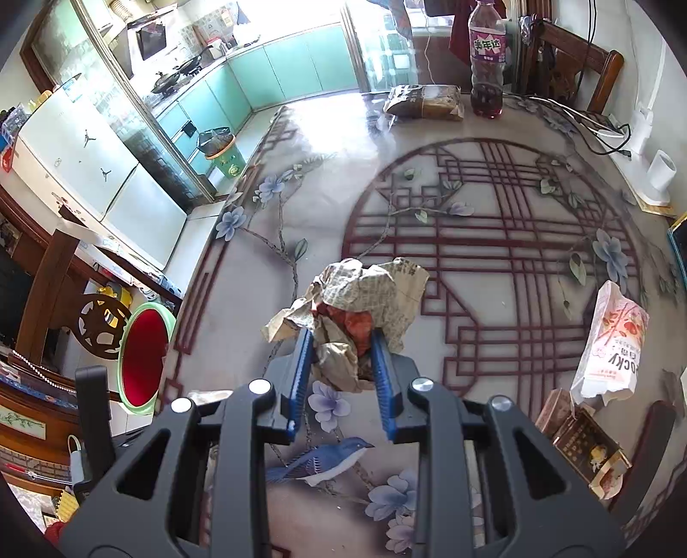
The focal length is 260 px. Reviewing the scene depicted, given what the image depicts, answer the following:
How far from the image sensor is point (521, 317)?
0.721 feet

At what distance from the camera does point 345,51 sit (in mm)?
1751

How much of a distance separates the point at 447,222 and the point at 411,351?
0.517ft

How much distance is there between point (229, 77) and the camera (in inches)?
75.29

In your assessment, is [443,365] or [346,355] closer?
[346,355]

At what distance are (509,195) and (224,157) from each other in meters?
1.860

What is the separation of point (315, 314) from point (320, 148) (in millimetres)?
384

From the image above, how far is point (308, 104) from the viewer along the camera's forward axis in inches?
21.38

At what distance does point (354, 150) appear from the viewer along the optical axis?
40.4cm

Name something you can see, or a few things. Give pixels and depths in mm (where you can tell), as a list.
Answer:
- brown packet [425,103]: 386 mm
- white cup [661,172]
- table [301,241]: 335 mm
- brown carton [584,434]
- purple drink bottle [485,65]: 290 mm

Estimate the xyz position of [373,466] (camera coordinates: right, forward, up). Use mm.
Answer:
(29, 190, -180)

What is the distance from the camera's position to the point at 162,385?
0.280 metres

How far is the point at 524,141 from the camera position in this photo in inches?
13.15

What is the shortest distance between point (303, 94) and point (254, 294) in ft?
8.588

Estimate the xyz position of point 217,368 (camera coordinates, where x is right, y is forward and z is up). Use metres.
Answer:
(-0.148, 0.275, -0.119)

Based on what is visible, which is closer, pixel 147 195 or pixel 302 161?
pixel 302 161

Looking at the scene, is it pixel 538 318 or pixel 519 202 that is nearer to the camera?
pixel 538 318

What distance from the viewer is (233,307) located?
1.021 feet
